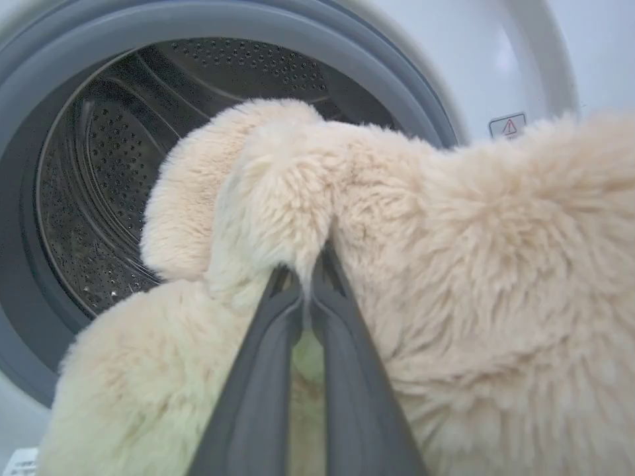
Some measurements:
**Question:** quick check: the spot at pixel (520, 109) or the spot at pixel (137, 40) closer to cam?
**Answer:** The spot at pixel (137, 40).

**Question:** How far into the scene is the spot at pixel (446, 66), counting from the camera? Give it in centimeters.
**Answer:** About 18.4 centimetres.

**Question:** Camera distance of the spot at pixel (454, 56)? Give it in centimeters.
**Answer:** About 18.3 centimetres.

**Question:** Depth reading at the spot at pixel (366, 49)? Give it in centimeters.
**Answer:** About 17.0 centimetres.

**Question:** what is distance of the spot at pixel (211, 32) to the camera
Give it in centimeters.
**Answer:** About 15.5 centimetres.

**Question:** Please tell me the depth of the spot at pixel (16, 145) as seen from the camera. Give it in centimeters.
**Answer:** About 16.7 centimetres.

